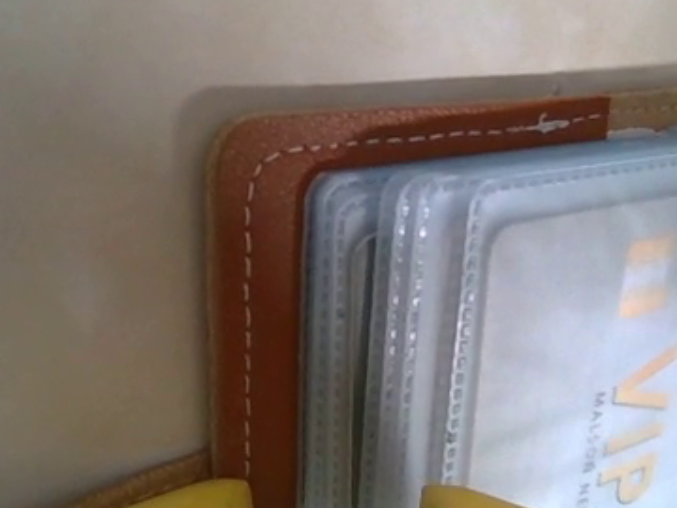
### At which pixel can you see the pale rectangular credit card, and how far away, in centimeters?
(x=610, y=356), 10.1 cm

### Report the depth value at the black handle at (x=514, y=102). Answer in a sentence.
This image doesn't seem to have a black handle in it.

